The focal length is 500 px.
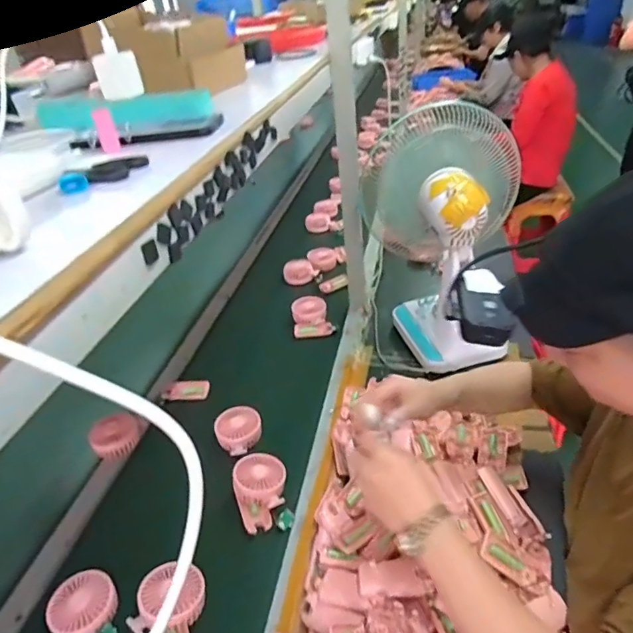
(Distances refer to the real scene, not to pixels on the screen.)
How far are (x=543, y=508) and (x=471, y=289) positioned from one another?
0.560 metres

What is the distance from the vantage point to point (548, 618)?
2.156 feet

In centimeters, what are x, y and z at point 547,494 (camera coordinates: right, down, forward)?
(40.7, 31.4, 88.4)

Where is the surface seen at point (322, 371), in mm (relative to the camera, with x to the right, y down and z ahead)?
(14, 138, 1267)

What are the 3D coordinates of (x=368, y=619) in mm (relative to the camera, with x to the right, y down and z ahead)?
(64, 372, 614)

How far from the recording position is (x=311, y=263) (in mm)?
1620

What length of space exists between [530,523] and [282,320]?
0.835m

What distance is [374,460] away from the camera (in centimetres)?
56.4

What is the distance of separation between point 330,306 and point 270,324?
0.584 feet

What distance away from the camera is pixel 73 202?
39.6cm

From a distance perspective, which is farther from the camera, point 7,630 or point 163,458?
point 163,458

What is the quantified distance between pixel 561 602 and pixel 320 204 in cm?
165.5

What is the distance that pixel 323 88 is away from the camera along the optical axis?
1.066m

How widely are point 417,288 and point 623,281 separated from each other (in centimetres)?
104.5

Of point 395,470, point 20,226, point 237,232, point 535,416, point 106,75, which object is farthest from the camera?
point 237,232

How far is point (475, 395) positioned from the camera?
2.484 feet

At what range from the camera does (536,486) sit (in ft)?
2.955

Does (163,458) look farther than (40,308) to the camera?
Yes

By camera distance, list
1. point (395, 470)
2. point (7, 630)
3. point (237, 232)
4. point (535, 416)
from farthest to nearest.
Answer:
point (237, 232) → point (535, 416) → point (7, 630) → point (395, 470)

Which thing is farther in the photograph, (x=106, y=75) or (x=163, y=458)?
(x=163, y=458)

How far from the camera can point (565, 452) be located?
876mm

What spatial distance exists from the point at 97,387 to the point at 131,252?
0.153 metres

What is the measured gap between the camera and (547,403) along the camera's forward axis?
31.56 inches
